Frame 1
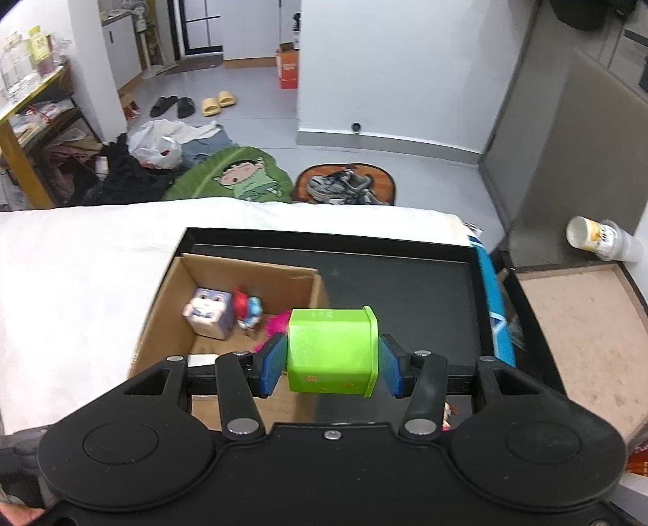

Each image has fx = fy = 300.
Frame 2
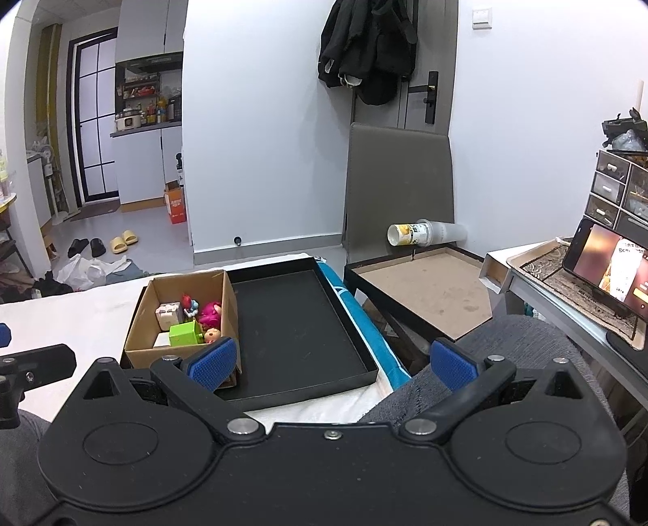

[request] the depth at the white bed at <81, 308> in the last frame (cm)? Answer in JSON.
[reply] {"answer_cm": 53.7}
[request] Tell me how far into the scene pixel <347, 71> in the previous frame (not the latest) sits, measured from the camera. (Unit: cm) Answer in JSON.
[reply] {"answer_cm": 107.3}
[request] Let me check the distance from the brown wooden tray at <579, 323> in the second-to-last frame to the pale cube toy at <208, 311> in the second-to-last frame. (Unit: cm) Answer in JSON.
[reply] {"answer_cm": 57.0}
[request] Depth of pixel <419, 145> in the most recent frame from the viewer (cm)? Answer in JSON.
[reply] {"answer_cm": 88.5}
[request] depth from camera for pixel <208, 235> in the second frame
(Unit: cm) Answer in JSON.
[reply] {"answer_cm": 161.8}
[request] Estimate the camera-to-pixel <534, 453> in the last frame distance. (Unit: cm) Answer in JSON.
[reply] {"answer_cm": 4.0}
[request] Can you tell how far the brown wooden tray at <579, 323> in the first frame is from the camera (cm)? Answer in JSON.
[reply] {"answer_cm": 38.7}
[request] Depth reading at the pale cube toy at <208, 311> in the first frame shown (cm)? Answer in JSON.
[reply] {"answer_cm": 30.5}
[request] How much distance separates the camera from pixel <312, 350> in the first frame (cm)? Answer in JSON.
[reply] {"answer_cm": 12.9}
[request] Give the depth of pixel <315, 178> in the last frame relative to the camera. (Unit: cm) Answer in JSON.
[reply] {"answer_cm": 168.1}
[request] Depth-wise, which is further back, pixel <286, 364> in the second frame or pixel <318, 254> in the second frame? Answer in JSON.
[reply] {"answer": "pixel <318, 254> in the second frame"}
